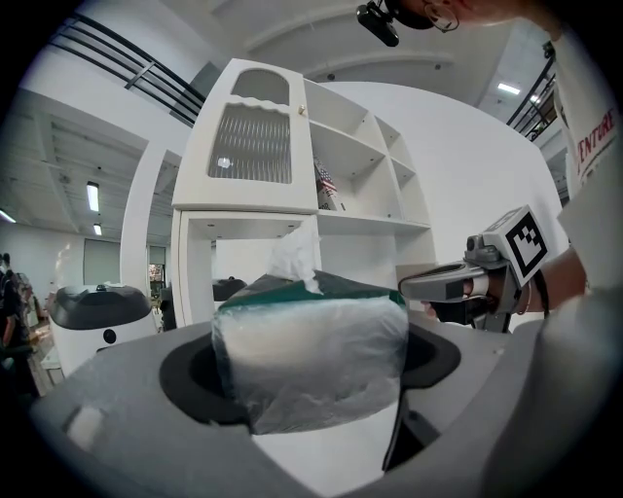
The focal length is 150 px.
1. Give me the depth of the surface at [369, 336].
The depth is 0.068 m.
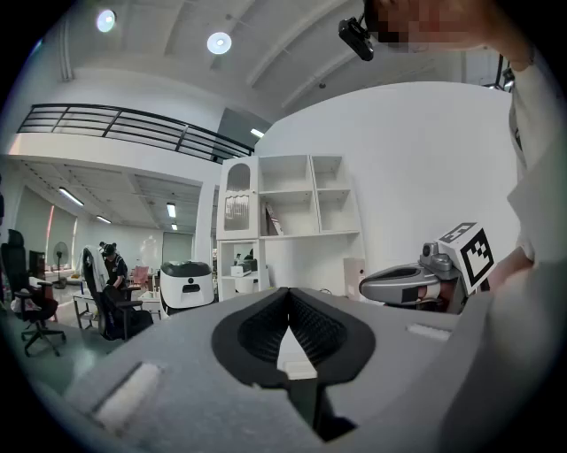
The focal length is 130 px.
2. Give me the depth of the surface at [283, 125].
The depth is 2.103 m.
